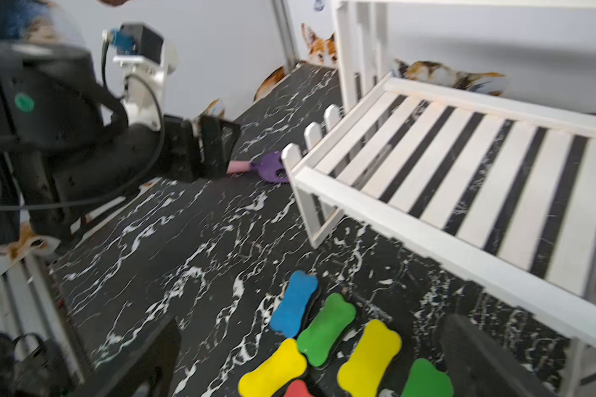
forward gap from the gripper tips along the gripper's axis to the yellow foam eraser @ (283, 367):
11.8 cm
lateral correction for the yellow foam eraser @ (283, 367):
left
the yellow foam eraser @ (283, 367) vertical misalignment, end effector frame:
down: 22.0 cm
